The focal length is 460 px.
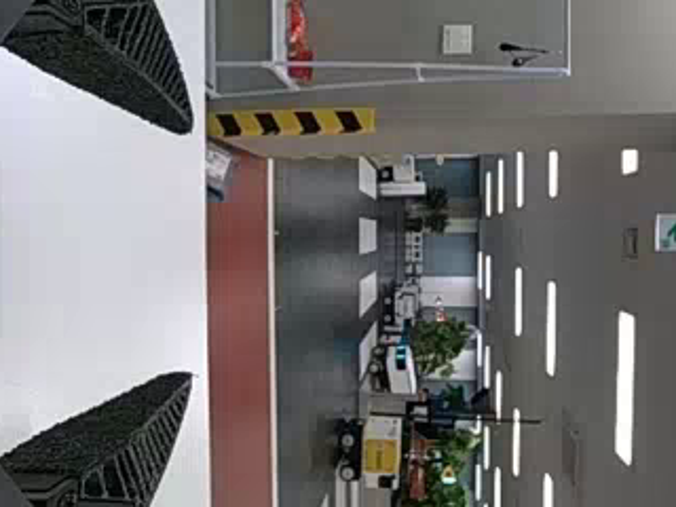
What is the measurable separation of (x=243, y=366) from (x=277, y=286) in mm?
672

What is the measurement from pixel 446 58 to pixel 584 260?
12.078 feet

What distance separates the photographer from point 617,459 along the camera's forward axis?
3.772 metres

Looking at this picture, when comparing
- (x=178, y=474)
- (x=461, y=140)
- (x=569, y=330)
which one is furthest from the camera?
(x=569, y=330)

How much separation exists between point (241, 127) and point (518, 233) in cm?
723.6

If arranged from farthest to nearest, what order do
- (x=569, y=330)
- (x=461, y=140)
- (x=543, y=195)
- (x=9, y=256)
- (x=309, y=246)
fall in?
(x=543, y=195) > (x=569, y=330) > (x=309, y=246) > (x=461, y=140) > (x=9, y=256)

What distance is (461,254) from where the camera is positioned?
11.059m

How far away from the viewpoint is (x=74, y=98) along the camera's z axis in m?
0.344

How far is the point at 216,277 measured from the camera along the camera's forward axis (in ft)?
8.334

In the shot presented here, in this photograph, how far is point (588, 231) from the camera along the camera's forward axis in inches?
180.54

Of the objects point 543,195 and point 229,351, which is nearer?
point 229,351

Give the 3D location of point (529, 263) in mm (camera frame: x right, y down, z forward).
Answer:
(3248, 161, 7509)

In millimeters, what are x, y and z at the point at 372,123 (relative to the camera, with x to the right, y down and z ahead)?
(159, -578, 2025)

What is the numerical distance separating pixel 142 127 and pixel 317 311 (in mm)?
4073

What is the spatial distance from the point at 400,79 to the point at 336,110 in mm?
309

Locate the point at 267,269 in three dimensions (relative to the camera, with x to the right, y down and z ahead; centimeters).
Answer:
(-47.8, 10.9, 321.1)

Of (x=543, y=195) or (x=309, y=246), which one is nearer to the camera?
(x=309, y=246)

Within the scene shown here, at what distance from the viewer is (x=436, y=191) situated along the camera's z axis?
11.176 metres

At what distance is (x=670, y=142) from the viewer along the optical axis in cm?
220.7

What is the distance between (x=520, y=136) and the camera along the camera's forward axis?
2.208m

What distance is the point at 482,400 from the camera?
6344 millimetres

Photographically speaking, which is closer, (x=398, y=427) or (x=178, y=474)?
(x=178, y=474)

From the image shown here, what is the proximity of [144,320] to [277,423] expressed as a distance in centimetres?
319.5
